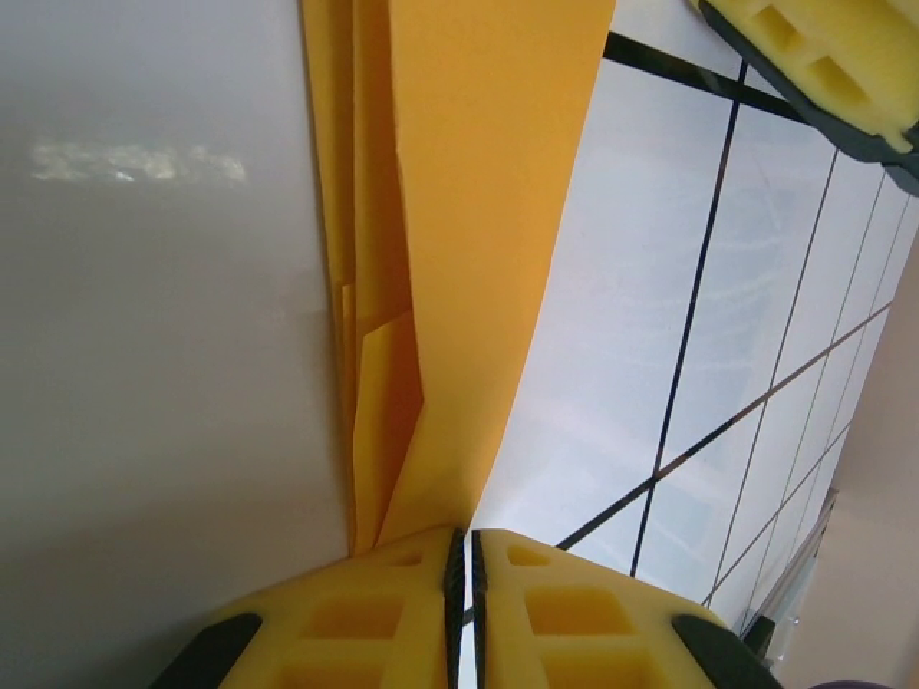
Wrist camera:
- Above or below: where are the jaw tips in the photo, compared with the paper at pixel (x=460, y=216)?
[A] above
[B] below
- B
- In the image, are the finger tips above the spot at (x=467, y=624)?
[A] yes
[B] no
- A
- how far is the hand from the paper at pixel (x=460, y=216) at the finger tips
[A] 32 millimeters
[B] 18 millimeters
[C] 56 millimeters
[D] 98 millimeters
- C
